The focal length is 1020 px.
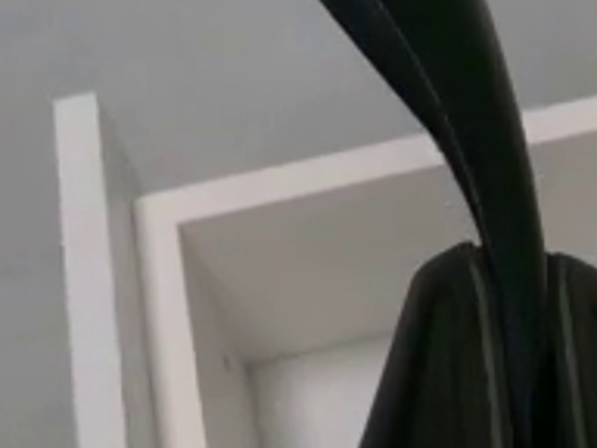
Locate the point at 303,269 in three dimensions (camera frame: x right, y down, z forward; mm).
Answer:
(3, 21, 477)

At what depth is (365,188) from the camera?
0.44m

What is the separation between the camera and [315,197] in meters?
0.44

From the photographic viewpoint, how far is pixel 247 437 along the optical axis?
48.9 centimetres

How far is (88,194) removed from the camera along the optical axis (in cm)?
43.1

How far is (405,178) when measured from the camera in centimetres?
43.5

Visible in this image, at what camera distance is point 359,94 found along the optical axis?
1.15 m

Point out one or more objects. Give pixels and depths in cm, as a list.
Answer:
- drawer (181, 409): 40.3 cm

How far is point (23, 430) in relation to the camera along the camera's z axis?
101.4 centimetres

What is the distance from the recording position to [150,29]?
1.27 m

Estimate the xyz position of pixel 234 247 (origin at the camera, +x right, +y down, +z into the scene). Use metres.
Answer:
(-0.027, 0.011, 0.461)
